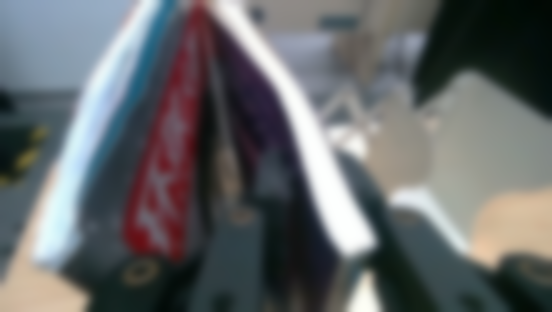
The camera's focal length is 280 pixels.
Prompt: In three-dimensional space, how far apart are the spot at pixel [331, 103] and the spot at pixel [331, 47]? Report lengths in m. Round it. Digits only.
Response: 2.0

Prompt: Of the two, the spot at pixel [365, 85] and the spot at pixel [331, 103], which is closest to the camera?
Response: spot at pixel [331, 103]

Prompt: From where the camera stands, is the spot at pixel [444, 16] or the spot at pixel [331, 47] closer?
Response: spot at pixel [444, 16]

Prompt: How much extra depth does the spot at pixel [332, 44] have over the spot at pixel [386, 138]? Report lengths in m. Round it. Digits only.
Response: 1.8

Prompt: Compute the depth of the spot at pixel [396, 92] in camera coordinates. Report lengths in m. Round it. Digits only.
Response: 0.3

